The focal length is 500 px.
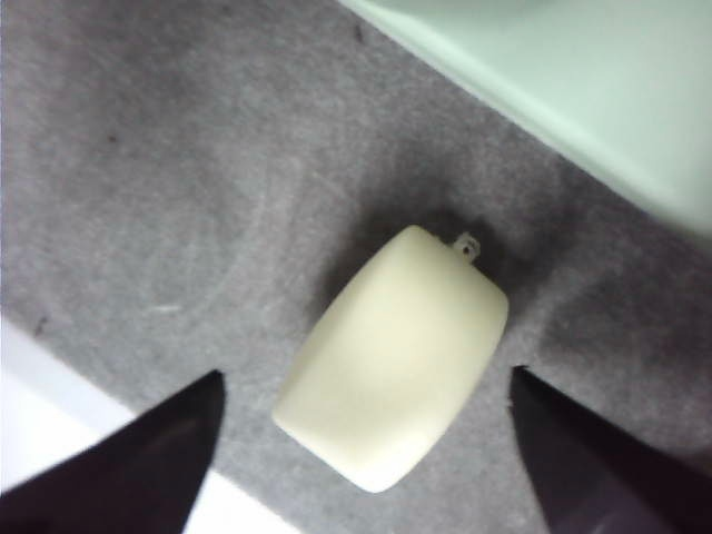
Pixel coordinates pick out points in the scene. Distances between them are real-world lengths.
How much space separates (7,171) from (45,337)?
0.185ft

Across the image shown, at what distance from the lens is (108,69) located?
143mm

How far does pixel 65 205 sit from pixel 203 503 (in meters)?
0.110

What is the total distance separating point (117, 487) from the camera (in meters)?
0.079

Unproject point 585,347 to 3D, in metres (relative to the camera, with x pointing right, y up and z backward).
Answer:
(0.058, -0.022, -0.133)

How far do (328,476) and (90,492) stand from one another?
99 millimetres

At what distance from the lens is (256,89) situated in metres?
0.135

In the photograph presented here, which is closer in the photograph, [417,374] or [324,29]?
[417,374]

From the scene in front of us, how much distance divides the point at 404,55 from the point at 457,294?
0.061 metres

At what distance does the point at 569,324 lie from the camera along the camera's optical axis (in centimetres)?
13.2

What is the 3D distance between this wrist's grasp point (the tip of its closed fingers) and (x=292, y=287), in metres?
0.040

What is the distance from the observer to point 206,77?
0.137 metres

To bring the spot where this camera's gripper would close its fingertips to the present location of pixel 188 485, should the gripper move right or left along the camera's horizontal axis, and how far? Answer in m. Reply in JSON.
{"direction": "left", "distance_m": 0.037}

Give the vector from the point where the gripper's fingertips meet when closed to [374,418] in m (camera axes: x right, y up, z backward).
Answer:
(0.001, -0.003, 0.016)

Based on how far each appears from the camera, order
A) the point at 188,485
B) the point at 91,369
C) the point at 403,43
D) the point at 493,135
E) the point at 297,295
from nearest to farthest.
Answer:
the point at 403,43, the point at 188,485, the point at 493,135, the point at 297,295, the point at 91,369

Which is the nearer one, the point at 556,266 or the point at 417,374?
the point at 417,374

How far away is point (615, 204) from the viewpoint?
12.2 centimetres

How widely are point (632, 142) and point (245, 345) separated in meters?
0.121

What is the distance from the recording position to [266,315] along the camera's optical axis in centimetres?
15.1

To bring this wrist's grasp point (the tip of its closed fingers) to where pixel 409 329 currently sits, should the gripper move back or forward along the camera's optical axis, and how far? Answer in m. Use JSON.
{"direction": "back", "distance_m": 0.018}

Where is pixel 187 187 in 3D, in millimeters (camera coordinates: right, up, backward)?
(-52, 23, -147)

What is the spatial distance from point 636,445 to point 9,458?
22.0 cm

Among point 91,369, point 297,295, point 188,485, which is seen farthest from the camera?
point 91,369

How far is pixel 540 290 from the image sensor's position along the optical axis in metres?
0.132

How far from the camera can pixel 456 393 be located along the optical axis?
0.106 metres

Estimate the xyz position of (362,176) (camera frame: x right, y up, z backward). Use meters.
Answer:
(-0.001, 0.024, -0.134)
